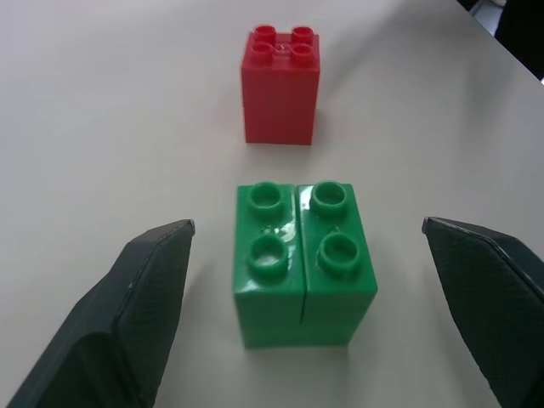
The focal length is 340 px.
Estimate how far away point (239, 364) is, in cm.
9.3
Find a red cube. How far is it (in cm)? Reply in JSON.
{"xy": [280, 64], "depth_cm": 13.5}
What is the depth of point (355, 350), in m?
0.10
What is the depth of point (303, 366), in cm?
9.3
